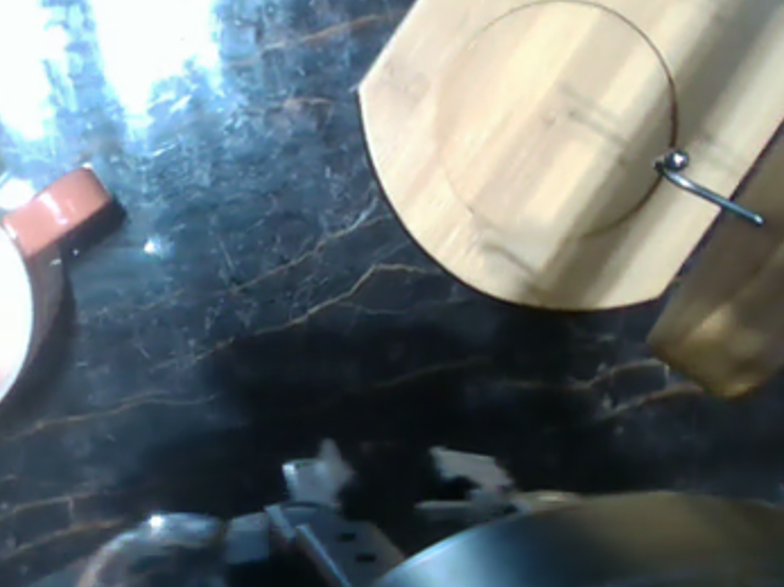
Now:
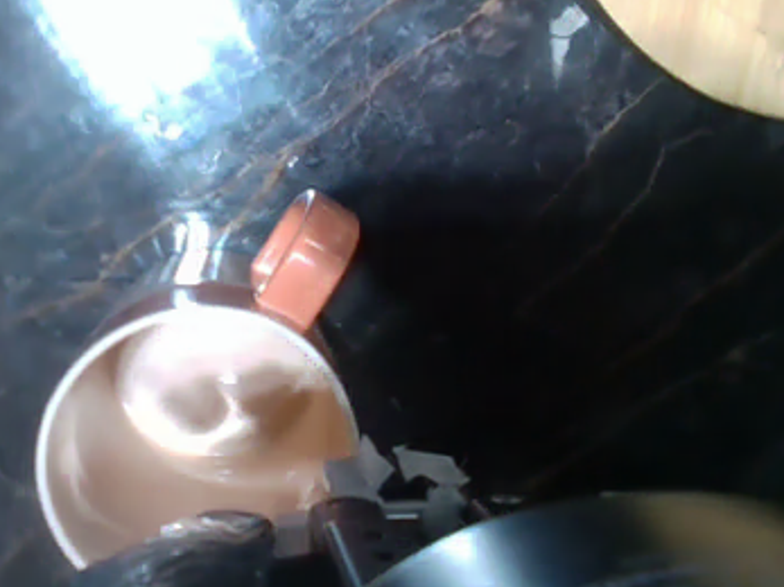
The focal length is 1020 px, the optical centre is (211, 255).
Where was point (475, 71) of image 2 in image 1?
[261, 147]
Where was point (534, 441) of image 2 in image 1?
[192, 453]
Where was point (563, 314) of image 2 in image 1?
[253, 362]
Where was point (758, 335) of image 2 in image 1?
[390, 440]
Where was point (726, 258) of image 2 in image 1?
[388, 370]
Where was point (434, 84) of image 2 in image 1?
[229, 143]
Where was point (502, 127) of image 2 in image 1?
[264, 198]
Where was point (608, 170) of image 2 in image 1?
[329, 265]
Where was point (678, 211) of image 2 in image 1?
[368, 318]
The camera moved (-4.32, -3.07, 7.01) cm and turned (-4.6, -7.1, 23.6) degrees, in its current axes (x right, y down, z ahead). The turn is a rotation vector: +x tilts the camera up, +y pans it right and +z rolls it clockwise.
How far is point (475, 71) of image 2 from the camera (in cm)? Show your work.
Same point in image 1: (261, 147)
Lens distortion: small
Corrected for the turn = (261, 147) rotated by (4.6, 7.1, -23.6) degrees = (321, 26)
Parallax in x = 321 - 475 = -154 px
Pixels from centre = 321 - 211 = 110 px
Depth = (focal length × move right - pixels from centre × move ahead) / parallax = (1020 × (-4.32) - 110 × 7.01) / (-154) = (-4406.4 - 771.1) / (-154) = -5177.5 / (-154) = 33.6 cm
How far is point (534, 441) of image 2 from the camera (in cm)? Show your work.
Same point in image 1: (192, 453)
Lens distortion: small
Corrected for the turn = (192, 453) rotated by (4.6, 7.1, -23.6) degrees = (379, 338)
Parallax in x = 379 - 534 = -155 px
Pixels from centre = 379 - 211 = 168 px
Depth = (focal length × move right - pixels from centre × move ahead) / parallax = (1020 × (-4.32) - 168 × 7.01) / (-155) = (-4406.4 - 1177.68) / (-155) = -5584.08 / (-155) = 36.0 cm
